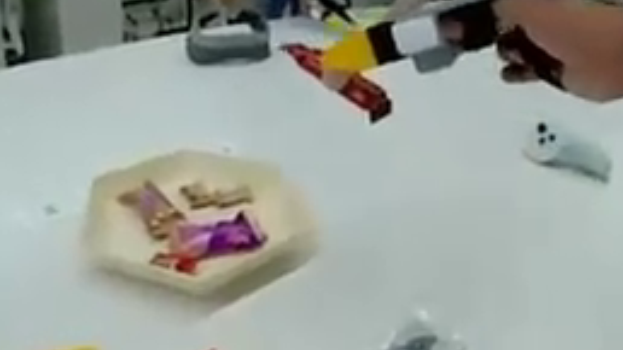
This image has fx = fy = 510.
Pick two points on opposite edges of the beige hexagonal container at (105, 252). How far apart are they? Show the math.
Real size ≈ 21.7 cm
Edge pixels: (88, 202), (312, 246)
Apparent size = √((312 − 88)² + (246 − 202)²) = 228 px
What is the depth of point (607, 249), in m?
0.439
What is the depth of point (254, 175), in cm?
53.3
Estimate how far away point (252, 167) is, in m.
0.536
